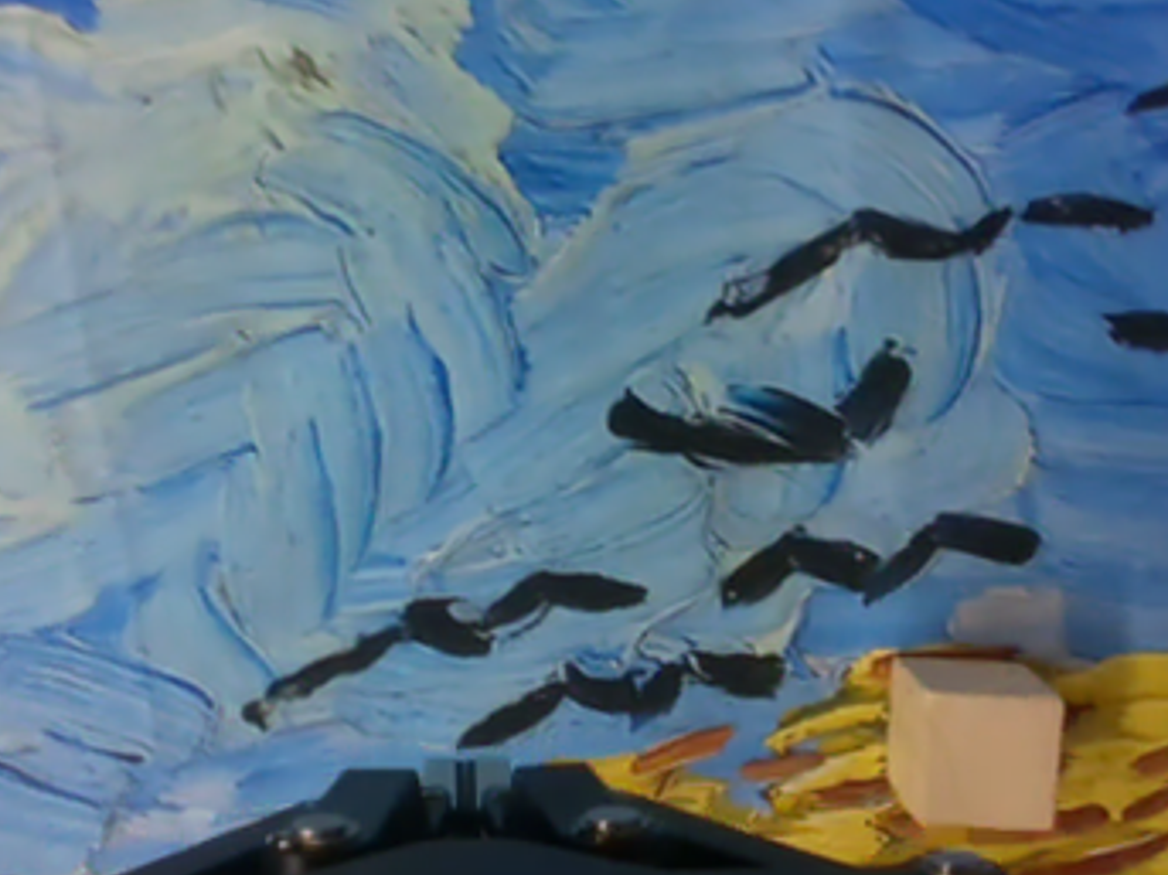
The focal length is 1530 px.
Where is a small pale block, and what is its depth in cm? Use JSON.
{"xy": [979, 716], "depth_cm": 33.9}
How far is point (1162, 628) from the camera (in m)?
0.363
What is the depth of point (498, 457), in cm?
36.8
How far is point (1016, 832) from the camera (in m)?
0.368
